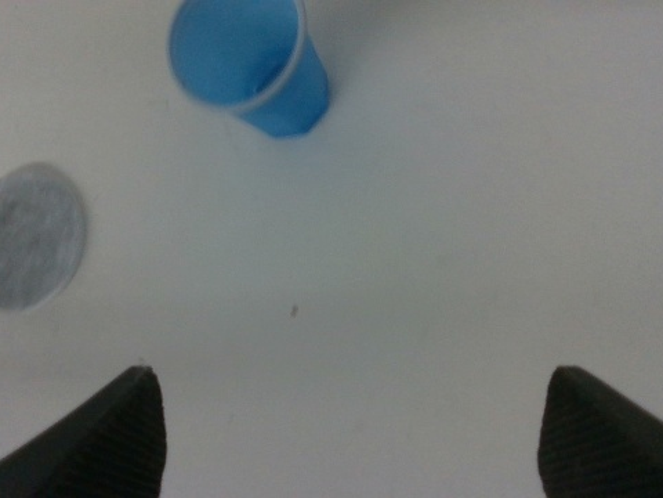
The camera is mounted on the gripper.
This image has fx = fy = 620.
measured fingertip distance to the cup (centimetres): 27
